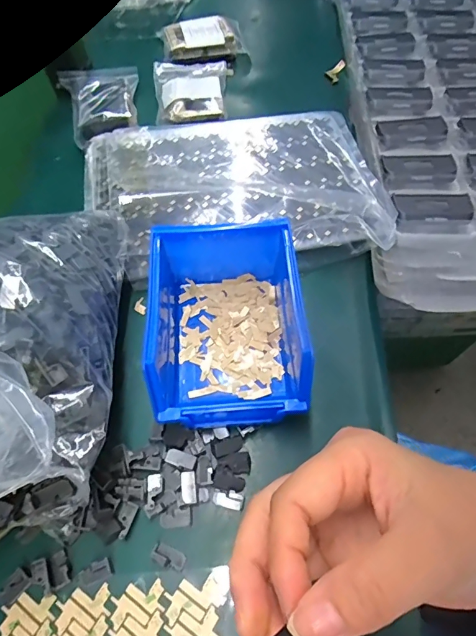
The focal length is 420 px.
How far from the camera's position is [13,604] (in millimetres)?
260

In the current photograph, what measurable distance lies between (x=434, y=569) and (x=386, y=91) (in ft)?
1.723

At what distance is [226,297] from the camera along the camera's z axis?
0.362 meters

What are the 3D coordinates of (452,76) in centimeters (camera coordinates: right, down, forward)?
(27.1, -30.3, 52.4)

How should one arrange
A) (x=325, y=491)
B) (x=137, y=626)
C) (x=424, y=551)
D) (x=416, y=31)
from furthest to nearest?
(x=416, y=31) → (x=137, y=626) → (x=325, y=491) → (x=424, y=551)

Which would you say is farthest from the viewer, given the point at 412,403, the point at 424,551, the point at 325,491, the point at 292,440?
the point at 412,403

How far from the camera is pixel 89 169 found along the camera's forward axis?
0.443m

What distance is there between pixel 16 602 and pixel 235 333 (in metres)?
0.230

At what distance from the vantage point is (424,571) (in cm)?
13.0

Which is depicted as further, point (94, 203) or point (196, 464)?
point (94, 203)

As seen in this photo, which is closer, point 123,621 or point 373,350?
point 123,621

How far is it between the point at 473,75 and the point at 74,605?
68.7cm

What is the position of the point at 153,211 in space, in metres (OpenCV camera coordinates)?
(-0.080, -0.101, 0.396)

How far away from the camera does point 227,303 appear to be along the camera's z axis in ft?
1.177

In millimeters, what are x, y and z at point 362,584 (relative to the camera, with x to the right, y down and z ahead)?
(38, 82, 128)

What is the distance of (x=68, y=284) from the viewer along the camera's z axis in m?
0.270

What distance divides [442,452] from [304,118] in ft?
1.327

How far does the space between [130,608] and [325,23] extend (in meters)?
0.731

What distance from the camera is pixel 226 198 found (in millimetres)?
404

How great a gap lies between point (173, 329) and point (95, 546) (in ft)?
0.532

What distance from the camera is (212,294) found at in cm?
36.6

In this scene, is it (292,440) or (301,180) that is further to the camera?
(301,180)

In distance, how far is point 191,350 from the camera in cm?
33.8
